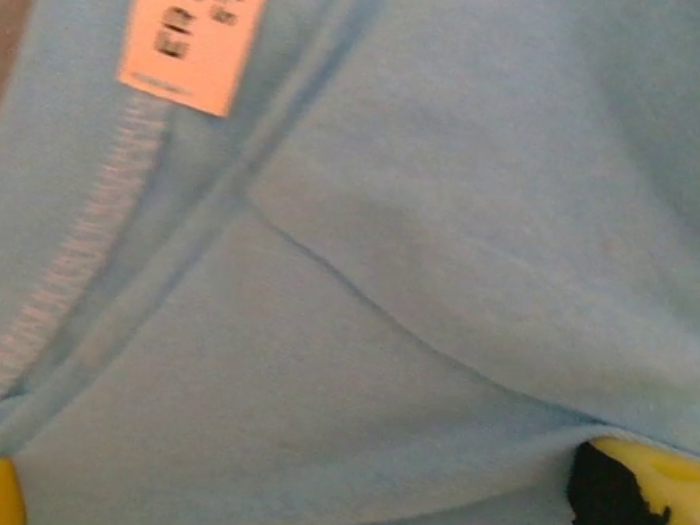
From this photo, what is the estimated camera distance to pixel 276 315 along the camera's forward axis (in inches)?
3.64

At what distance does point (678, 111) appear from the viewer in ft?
0.307

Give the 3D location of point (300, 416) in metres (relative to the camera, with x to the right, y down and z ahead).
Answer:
(-0.008, 0.023, 0.094)

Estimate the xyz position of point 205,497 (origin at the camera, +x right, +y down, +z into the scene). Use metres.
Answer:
(-0.022, 0.036, 0.095)

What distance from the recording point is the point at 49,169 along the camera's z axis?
0.086 m

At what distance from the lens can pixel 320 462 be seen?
9.7 cm

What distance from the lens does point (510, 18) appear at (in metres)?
0.089

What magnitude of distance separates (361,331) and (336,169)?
24 mm

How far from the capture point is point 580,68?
0.091 m

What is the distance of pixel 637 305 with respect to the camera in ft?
0.322

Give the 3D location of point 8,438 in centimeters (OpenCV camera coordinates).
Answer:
(-5.2, 2.7, 9.0)

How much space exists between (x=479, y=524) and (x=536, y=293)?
0.124 ft

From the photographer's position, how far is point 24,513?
9.3 cm

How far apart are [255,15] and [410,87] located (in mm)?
24

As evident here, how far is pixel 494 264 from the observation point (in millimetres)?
95

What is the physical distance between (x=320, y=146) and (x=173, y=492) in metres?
0.057

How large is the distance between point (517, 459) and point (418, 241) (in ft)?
0.122

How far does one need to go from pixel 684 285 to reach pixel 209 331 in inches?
2.81
